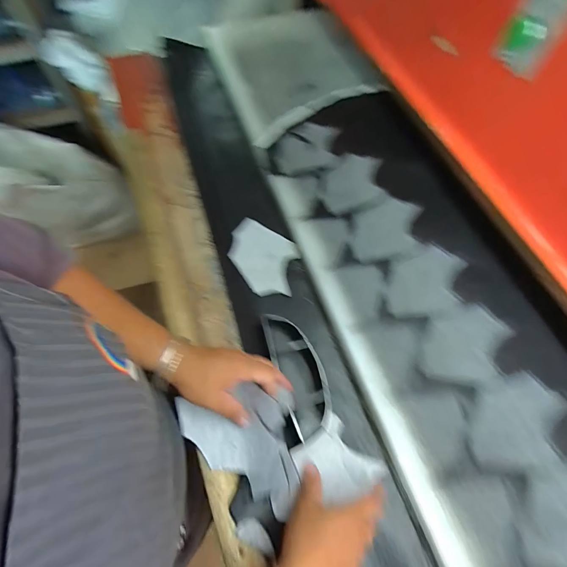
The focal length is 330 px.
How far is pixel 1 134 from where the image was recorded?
122.9 centimetres

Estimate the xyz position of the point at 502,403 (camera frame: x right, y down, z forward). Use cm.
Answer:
(28.8, 15.7, 42.9)

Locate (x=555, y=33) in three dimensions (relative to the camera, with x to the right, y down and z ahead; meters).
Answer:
(0.323, -0.296, 0.387)

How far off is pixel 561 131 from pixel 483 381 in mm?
346

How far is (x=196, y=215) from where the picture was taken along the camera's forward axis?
1.874ft

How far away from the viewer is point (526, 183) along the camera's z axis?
50.8 centimetres

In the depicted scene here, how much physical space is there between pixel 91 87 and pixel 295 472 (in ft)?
4.59

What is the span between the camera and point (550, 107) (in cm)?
42.1

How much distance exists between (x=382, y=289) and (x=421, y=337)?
3.54 inches

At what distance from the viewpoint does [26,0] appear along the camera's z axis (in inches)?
44.43

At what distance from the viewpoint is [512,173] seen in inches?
20.74

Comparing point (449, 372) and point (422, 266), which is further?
point (422, 266)

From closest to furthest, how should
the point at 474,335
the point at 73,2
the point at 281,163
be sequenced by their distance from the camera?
1. the point at 474,335
2. the point at 281,163
3. the point at 73,2

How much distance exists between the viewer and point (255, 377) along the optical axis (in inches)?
14.94

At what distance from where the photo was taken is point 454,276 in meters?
0.51

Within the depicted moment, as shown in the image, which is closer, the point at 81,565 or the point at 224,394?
the point at 81,565

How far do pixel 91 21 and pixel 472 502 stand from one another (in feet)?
5.22

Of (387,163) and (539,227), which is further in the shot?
(387,163)

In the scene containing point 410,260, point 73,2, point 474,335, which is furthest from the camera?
point 73,2

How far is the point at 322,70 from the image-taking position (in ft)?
2.35

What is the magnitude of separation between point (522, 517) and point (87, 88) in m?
1.59

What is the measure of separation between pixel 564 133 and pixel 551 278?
195mm

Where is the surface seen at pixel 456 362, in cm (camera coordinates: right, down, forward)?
(24.2, 11.1, 45.6)
